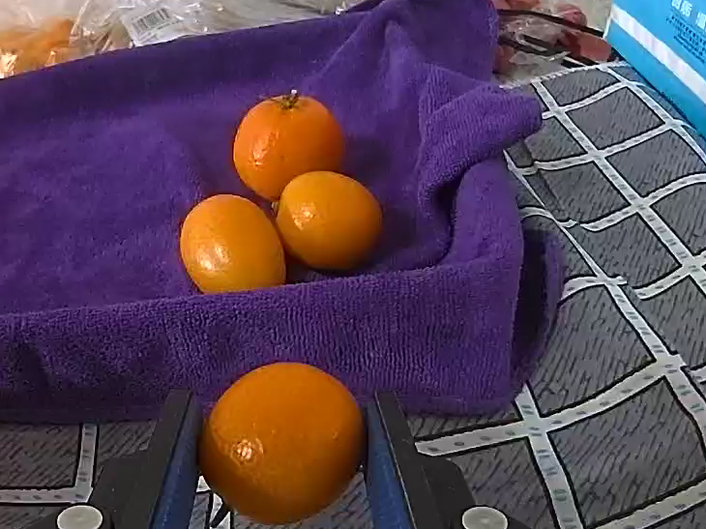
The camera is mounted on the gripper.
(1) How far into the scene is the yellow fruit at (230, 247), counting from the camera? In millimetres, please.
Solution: It's 179 mm away.
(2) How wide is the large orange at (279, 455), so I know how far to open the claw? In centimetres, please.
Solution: About 2.8 cm, judging by the image.
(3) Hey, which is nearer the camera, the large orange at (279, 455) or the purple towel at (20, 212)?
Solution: The large orange, I think.
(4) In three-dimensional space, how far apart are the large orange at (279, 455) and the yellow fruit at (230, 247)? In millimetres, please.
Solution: 87 mm or so.
